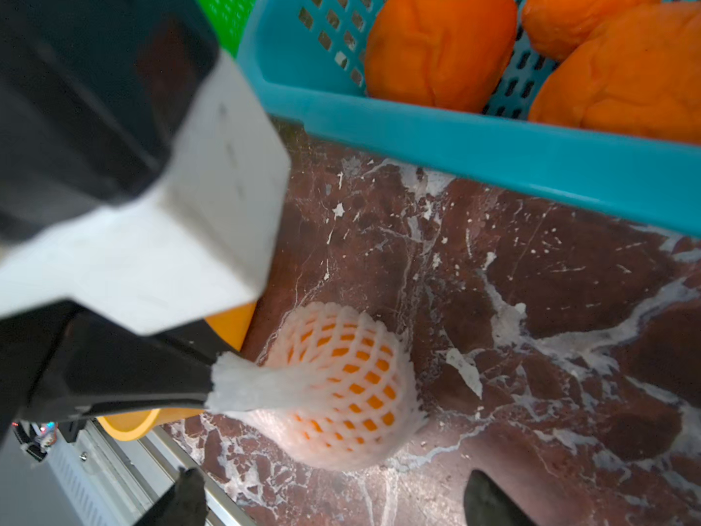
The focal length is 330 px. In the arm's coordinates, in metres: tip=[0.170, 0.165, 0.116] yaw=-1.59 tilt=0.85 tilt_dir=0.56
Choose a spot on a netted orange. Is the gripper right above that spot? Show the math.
Netted orange: pixel (344, 389)
Where the gripper would land: (407, 444)
Offset right in the picture: about -0.014 m
Offset up in the picture: about 0.023 m
Picture right, in the arm's axes = (cos(yaw), sin(yaw)) = (cos(-1.59), sin(-1.59)) = (-0.019, -1.000)
Picture up, in the arm's axes = (-sin(yaw), cos(yaw)) = (1.000, -0.019)
Move = offset right * picture right + offset up * picture up = -0.014 * (-0.019, -1.000) + 0.023 * (1.000, -0.019) = (0.023, 0.014) m
Goal = tip + move = (0.170, 0.165) + (0.023, 0.014) = (0.193, 0.179) m
Distance to move = sqrt(0.023^2 + 0.014^2) = 0.027 m
Lined up (within 0.02 m)? 0.027 >= 0.02, so no
